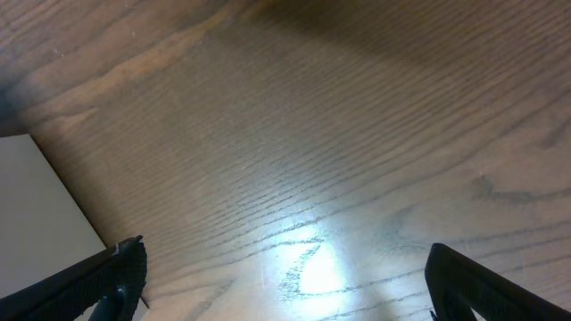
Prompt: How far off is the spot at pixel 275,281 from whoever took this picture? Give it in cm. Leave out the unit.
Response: 25.3

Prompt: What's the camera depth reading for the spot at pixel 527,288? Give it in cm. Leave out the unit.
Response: 22.8

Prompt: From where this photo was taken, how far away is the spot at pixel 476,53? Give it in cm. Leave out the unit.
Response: 19.5

